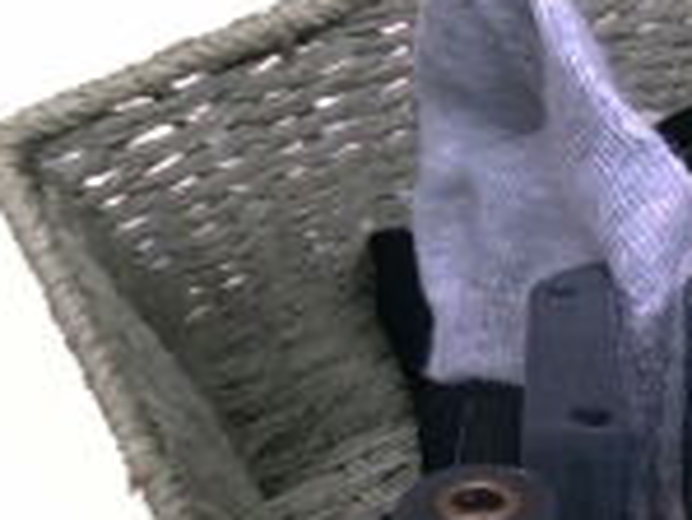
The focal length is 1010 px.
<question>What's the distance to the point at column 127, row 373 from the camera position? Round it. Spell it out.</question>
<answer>Eighteen centimetres.</answer>
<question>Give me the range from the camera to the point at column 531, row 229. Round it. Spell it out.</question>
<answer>Fifteen centimetres.</answer>
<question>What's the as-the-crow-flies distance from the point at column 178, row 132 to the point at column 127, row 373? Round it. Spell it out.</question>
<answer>Six centimetres.</answer>
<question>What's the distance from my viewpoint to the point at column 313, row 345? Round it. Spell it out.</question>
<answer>Twenty-nine centimetres.</answer>
